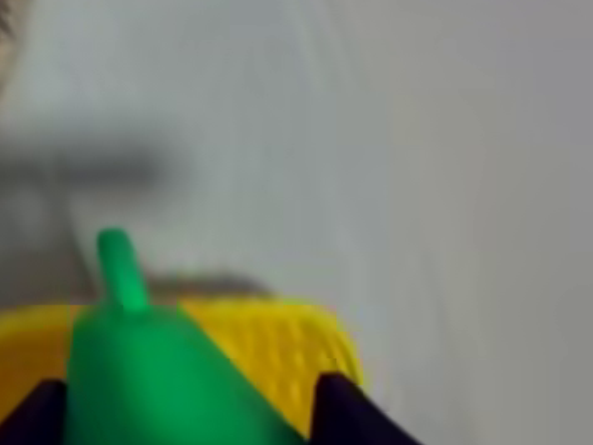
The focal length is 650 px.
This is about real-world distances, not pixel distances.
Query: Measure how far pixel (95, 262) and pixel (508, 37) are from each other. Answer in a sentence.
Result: I'd say 281 millimeters.
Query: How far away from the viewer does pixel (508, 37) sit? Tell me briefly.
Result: Around 374 millimeters.
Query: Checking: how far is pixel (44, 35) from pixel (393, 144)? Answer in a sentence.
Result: It comes to 252 millimeters.
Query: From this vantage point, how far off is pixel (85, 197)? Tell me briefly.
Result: Somewhere near 350 millimeters.
